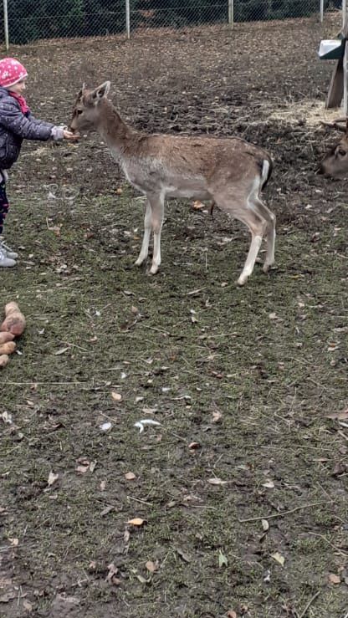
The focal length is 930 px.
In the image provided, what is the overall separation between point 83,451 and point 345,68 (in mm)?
8015

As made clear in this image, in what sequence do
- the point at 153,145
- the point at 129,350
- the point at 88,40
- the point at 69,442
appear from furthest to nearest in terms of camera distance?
the point at 88,40 > the point at 153,145 > the point at 129,350 > the point at 69,442

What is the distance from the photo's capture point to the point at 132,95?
46.2 ft

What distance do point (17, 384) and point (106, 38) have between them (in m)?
16.9

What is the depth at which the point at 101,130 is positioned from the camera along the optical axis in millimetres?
7531

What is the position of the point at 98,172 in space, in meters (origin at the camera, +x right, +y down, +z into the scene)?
(-0.83, -1.50, 10.11)

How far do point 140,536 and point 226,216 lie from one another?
4946 mm

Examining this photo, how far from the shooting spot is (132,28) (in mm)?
21799

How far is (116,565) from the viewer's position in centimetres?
399

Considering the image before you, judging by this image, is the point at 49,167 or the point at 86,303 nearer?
the point at 86,303

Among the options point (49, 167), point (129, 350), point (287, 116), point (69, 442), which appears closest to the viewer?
point (69, 442)

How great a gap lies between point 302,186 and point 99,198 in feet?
6.72

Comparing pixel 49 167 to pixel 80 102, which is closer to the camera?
pixel 80 102

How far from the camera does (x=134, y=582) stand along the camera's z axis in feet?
12.8

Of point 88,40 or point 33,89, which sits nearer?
point 33,89

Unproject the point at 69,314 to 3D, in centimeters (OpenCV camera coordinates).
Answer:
(-72, 3, 642)

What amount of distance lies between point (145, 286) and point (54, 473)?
2570 mm

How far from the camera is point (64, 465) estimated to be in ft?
15.4

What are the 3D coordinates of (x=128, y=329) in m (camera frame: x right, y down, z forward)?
(-0.31, 0.13, 6.23)

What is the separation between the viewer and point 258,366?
5732 millimetres

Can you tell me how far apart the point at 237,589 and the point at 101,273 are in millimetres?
3687

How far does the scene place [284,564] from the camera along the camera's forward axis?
4.02m

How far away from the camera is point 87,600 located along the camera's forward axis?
150 inches
